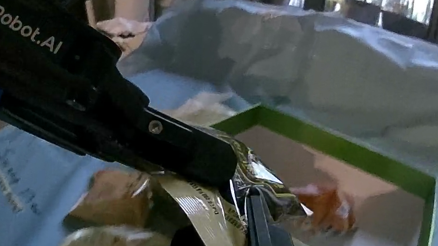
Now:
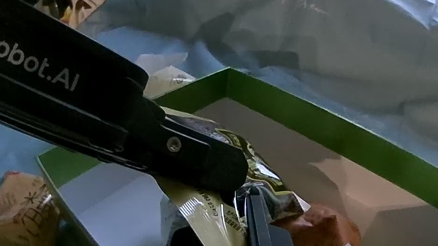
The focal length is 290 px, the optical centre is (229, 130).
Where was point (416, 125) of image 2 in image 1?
[398, 143]
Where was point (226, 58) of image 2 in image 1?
[250, 97]
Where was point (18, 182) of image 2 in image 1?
[114, 176]
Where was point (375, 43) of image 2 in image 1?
[364, 82]
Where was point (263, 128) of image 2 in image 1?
[285, 144]
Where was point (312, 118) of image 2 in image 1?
[319, 135]
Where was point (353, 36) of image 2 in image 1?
[347, 78]
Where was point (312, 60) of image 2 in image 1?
[316, 98]
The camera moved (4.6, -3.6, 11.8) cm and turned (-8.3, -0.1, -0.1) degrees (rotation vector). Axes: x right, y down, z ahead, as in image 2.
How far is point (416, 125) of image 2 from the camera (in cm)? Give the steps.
Match in image 1: (398, 143)
Lens distortion: too large to triangulate
Depth by eye ≈ 35.2 cm
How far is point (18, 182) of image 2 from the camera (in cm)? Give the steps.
Match in image 1: (114, 176)
Lens distortion: too large to triangulate
Depth by eye ≈ 18.8 cm
